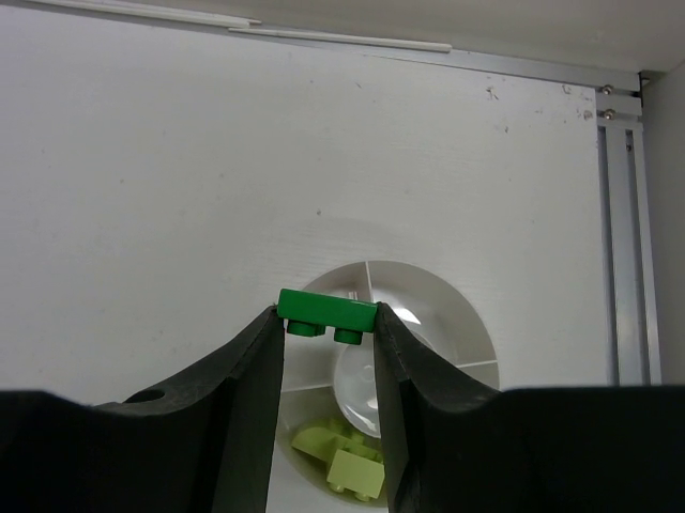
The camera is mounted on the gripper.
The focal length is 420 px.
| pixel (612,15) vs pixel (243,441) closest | pixel (243,441) |
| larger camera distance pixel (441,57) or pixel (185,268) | pixel (441,57) |
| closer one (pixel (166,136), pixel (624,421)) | pixel (624,421) |
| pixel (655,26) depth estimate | 39.9 cm |
